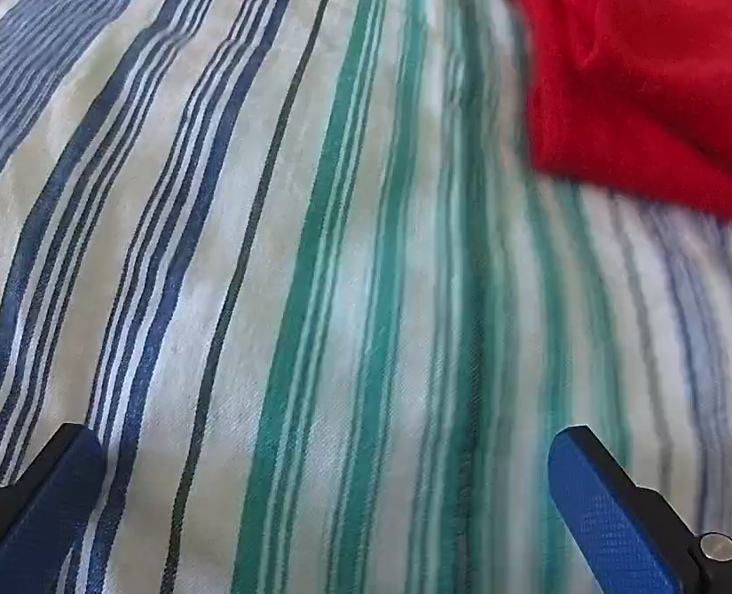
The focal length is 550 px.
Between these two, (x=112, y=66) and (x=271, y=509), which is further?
(x=112, y=66)

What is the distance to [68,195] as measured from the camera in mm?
129

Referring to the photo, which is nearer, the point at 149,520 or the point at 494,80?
the point at 149,520

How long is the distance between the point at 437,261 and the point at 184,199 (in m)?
0.069

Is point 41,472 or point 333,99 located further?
point 333,99

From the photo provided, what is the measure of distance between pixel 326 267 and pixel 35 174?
8.5cm

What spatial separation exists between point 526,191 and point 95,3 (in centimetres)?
17.2

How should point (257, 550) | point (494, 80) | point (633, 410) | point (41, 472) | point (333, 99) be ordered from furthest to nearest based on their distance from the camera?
point (494, 80)
point (333, 99)
point (633, 410)
point (257, 550)
point (41, 472)

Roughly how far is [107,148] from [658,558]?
15.9cm

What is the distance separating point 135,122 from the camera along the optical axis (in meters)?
0.144

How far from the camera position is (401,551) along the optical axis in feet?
0.358

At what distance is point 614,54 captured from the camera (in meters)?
0.178

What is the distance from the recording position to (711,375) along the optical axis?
0.497ft

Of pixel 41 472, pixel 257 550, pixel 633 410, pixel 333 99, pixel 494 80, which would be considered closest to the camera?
pixel 41 472

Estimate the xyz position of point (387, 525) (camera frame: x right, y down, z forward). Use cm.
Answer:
(0.5, 4.9, 11.1)

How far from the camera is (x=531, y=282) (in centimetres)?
15.2

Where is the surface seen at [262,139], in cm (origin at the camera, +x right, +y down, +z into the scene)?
(-3.0, -4.6, 15.2)

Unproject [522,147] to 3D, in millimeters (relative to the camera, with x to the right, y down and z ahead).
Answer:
(55, -51, 180)

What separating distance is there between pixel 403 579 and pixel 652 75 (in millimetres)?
194

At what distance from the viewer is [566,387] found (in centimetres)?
13.8

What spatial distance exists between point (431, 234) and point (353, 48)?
0.081 m

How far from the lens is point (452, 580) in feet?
0.355

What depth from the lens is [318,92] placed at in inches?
6.54
